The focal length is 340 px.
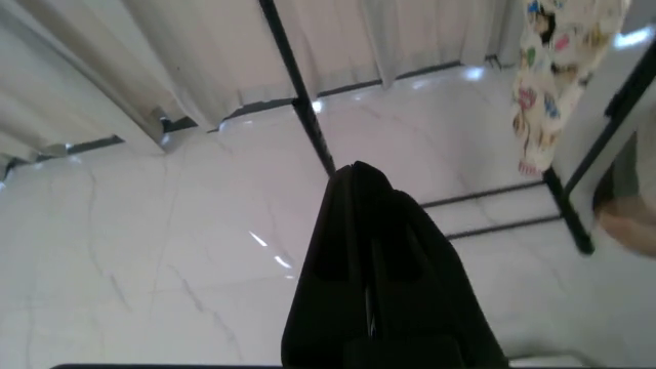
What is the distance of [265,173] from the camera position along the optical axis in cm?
156.2

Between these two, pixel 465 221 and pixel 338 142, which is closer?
pixel 465 221

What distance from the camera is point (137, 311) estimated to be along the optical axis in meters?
1.361

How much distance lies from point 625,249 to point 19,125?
8.861ft

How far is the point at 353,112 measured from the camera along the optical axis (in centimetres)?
162.1

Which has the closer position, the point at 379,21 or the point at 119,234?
the point at 379,21

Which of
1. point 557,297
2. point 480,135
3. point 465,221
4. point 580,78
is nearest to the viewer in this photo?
point 580,78

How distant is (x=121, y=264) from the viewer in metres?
1.500

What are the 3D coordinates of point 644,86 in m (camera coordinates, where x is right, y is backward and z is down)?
(0.670, -0.694, -0.213)

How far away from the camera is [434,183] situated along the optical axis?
1327mm

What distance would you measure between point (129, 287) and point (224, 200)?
54.9 centimetres

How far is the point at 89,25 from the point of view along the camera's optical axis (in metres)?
1.301

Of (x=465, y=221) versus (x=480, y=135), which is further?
(x=480, y=135)

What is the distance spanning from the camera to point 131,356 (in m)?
1.271

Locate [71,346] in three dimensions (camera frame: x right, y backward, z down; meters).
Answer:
(-1.056, -1.353, 0.661)

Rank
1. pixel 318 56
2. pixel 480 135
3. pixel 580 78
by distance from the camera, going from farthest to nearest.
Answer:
pixel 318 56 > pixel 480 135 > pixel 580 78

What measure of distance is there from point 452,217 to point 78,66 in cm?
163.9

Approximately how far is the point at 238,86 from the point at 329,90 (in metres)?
0.465

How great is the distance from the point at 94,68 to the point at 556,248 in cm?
194.4

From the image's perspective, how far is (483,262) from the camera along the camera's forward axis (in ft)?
3.709

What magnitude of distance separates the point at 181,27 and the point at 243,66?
0.308m

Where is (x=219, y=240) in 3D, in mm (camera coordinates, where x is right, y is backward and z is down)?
(-462, -1437, 231)

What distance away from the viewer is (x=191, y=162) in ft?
5.599
